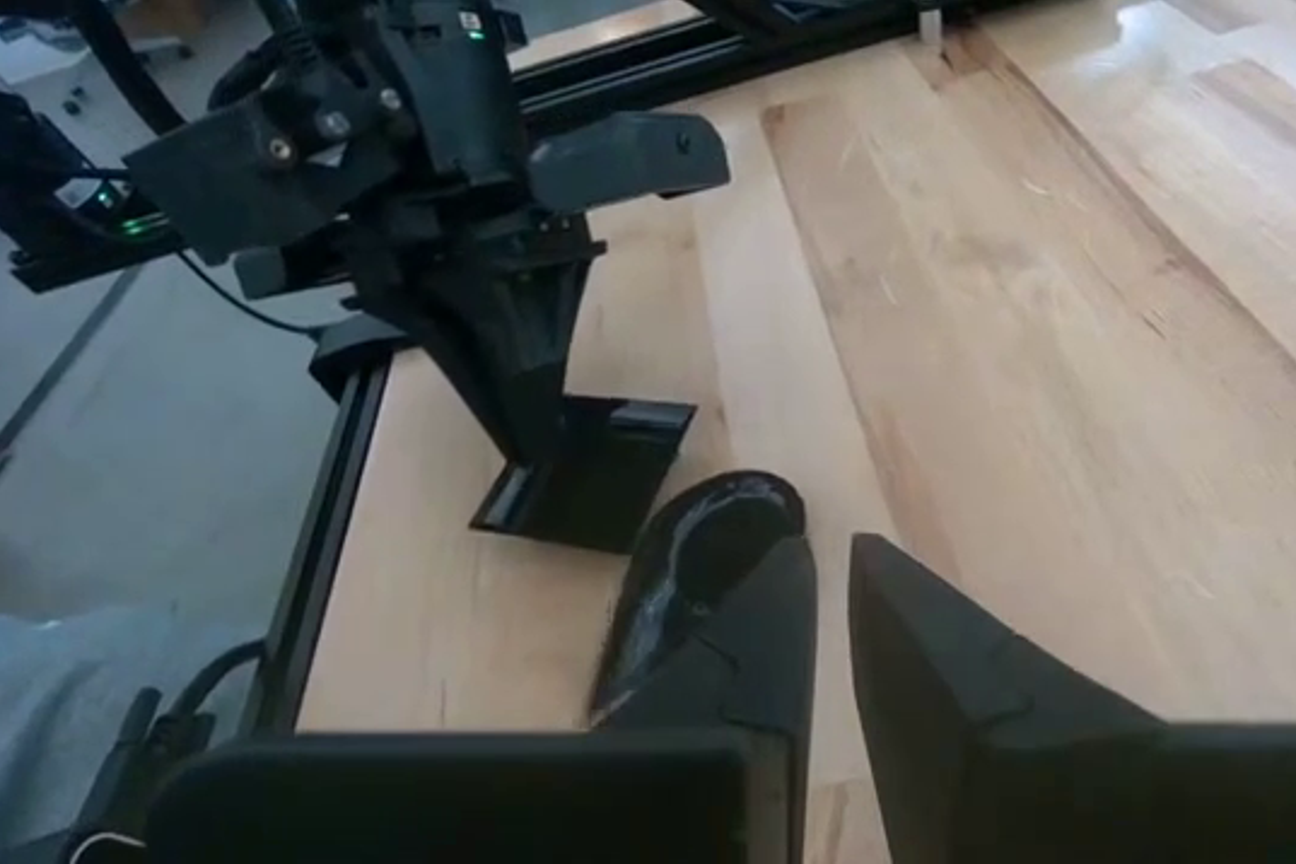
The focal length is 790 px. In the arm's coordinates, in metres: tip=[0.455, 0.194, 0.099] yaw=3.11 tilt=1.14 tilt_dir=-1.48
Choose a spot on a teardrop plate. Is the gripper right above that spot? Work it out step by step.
Teardrop plate: pixel (705, 563)
Spot straight below the gripper: (915, 823)
Offset right in the picture ≈ -0.051 m
Offset up in the picture ≈ 0.071 m
Picture right, in the arm's axes = (cos(yaw), sin(yaw)) = (cos(3.11), sin(3.11)) = (-1.000, 0.032)
Picture up, in the arm's axes = (-sin(yaw), cos(yaw)) = (-0.032, -1.000)
Move = offset right × picture right + offset up × picture up = -0.051 × (-1.000, 0.032) + 0.071 × (-0.032, -1.000) = (0.049, -0.073) m
Goal = tip + move = (0.455, 0.194) + (0.049, -0.073) = (0.504, 0.121) m
Length of the move = √(0.049² + (-0.073)²) = 0.088 m
Lined up (within 0.02 m)? 0.088 ≥ 0.02, so no
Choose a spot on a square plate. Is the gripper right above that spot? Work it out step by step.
Square plate: pixel (606, 488)
Spot straight below the gripper: (915, 823)
Offset right in the picture ≈ -0.088 m
Offset up in the picture ≈ 0.107 m
Picture right, in the arm's axes = (cos(yaw), sin(yaw)) = (cos(3.11), sin(3.11)) = (-1.000, 0.032)
Picture up, in the arm's axes = (-sin(yaw), cos(yaw)) = (-0.032, -1.000)
Move = offset right × picture right + offset up × picture up = -0.088 × (-1.000, 0.032) + 0.107 × (-0.032, -1.000) = (0.085, -0.110) m
Goal = tip + move = (0.455, 0.194) + (0.085, -0.110) = (0.540, 0.084) m
Length of the move = √(0.085² + (-0.110)²) = 0.139 m
Lined up (within 0.02 m)? 0.139 ≥ 0.02, so no
